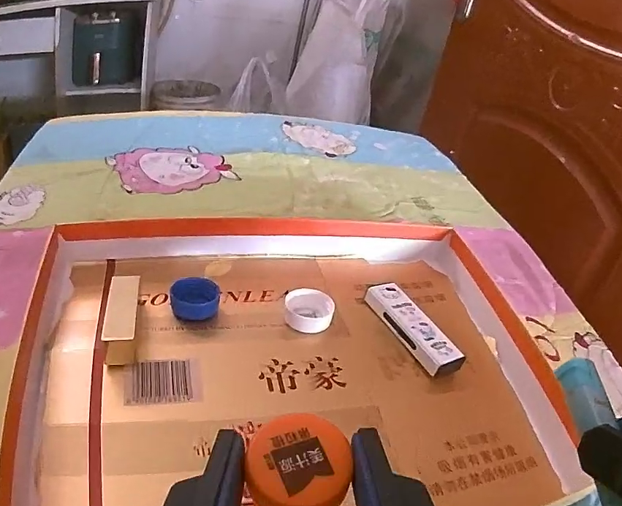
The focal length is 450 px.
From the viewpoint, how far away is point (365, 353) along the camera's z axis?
10.38 inches

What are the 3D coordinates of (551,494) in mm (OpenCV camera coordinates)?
(142, 133, 205)

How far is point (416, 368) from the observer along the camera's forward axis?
262 mm

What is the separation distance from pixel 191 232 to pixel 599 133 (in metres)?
0.640

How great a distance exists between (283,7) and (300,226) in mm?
1856

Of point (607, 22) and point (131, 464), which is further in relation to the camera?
point (607, 22)

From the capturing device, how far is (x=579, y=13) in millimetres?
593

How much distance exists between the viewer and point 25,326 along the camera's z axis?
194 mm

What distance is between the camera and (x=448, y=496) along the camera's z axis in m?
0.197

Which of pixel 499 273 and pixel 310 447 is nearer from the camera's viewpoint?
pixel 310 447

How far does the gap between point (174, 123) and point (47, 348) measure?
0.375 m

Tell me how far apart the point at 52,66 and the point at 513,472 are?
191.7 centimetres

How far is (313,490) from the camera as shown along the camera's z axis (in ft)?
0.329

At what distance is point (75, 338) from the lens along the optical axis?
22.7 centimetres

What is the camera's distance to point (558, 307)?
366 mm

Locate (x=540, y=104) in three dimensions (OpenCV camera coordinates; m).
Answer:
(0.413, -0.285, 0.714)

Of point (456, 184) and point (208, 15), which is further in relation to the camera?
point (208, 15)
